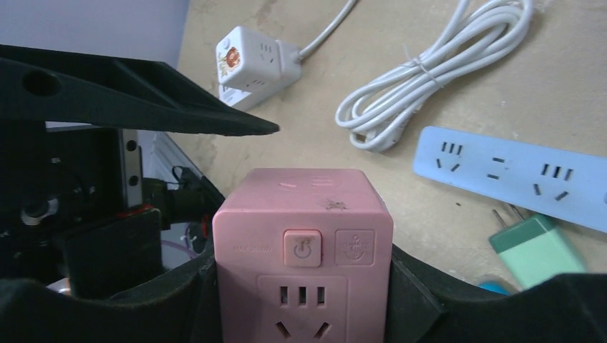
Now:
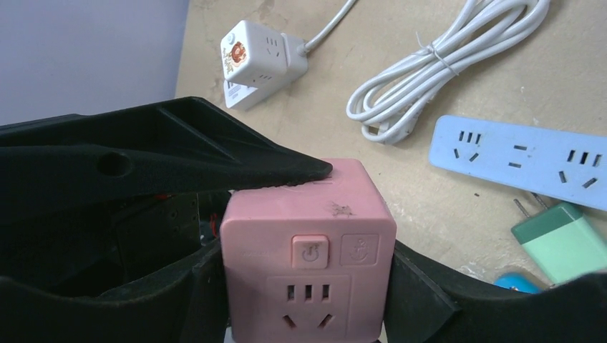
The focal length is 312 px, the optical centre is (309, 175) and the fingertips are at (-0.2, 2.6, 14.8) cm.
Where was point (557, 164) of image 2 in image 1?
[532, 177]
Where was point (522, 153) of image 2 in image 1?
[500, 165]
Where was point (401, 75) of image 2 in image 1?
[390, 85]
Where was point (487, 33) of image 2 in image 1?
[470, 48]
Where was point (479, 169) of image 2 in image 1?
[460, 180]
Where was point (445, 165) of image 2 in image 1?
[428, 174]
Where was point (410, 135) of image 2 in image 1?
[396, 144]
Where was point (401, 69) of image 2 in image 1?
[389, 80]
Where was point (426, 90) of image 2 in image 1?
[412, 100]
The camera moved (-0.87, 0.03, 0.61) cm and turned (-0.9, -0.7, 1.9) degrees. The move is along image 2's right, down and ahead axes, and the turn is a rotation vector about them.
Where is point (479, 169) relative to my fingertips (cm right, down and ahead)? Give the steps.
Match in image 1: (460, 180)
Lens distortion: small, but the point shifts too little to triangulate reliably
Estimated depth: about 23.7 cm
Right of the camera: about 13.1 cm
Down from the camera: about -0.5 cm
From the fingertips = (right, down, depth) - fingertips = (13.1, -0.5, 23.7) - (-0.2, 2.6, 14.8) = (13.3, -3.1, 8.9) cm
Between the fingers? no
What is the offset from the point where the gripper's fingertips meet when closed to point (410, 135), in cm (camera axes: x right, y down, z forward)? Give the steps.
Match in image 1: (396, 144)
Lens distortion: small
Corrected for the turn = (396, 144) rotated by (0.9, 0.7, -1.9) degrees = (399, 136)
Parallax in x = 399 - 410 = -11 px
Pixels from centre = 399 - 309 = 90 px
Depth = (focal length * move right - pixels from centre * move ahead) / parallax = (312 * (-0.87) - 90 * 0.61) / (-11) = (-271.44 - 54.9) / (-11) = -326.34 / (-11) = 29.7 cm
Right of the camera: about 9.7 cm
Down from the camera: about -3.9 cm
From the fingertips = (right, down, depth) - fingertips = (9.7, -3.9, 29.7) - (-0.2, 2.6, 14.8) = (9.9, -6.5, 14.9) cm
Between the fingers? no
